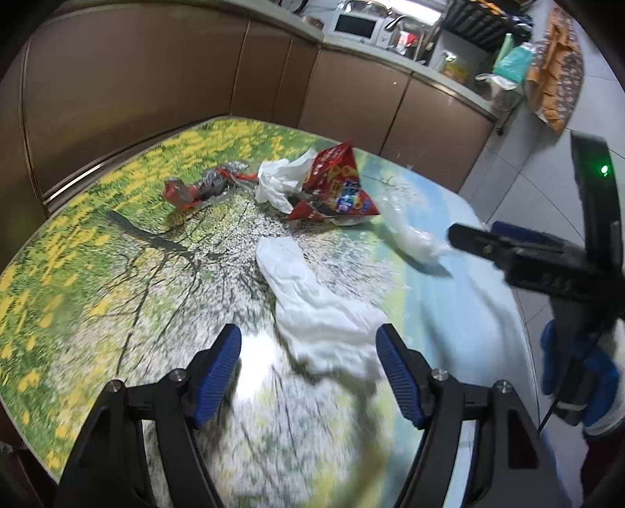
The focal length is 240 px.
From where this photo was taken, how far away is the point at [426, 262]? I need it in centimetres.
Estimated at 22.1cm.
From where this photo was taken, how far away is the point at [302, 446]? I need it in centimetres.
Estimated at 10.1cm.
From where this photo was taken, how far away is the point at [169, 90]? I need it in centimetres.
Estimated at 34.2cm.
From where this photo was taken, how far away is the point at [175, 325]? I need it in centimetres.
Estimated at 13.0cm.
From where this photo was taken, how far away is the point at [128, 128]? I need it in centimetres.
Estimated at 30.7cm.
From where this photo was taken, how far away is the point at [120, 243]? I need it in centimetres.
Estimated at 15.8cm.
